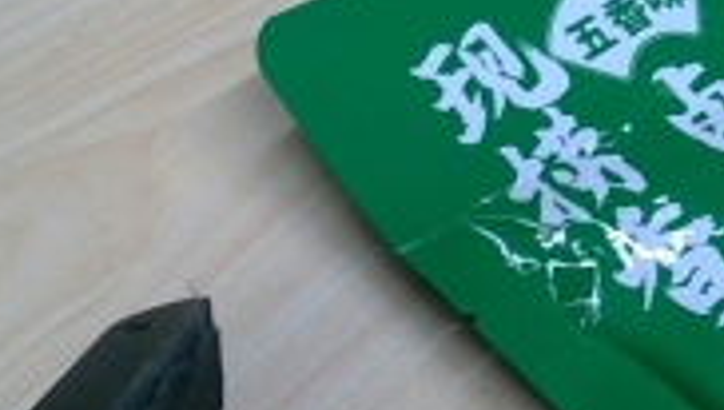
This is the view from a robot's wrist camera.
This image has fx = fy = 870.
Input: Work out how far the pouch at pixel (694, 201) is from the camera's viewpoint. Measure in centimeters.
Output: I'd say 15.7 centimeters.
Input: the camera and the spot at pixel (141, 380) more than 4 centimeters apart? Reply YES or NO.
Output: YES.
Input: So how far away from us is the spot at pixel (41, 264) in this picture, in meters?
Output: It's roughly 0.163 meters from the lens.
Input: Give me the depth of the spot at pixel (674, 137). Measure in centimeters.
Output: Maybe 16.9 centimeters.
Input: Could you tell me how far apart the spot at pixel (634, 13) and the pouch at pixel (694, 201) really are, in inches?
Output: The distance is about 1.9 inches.
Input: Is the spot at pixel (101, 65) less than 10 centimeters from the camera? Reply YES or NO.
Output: NO.
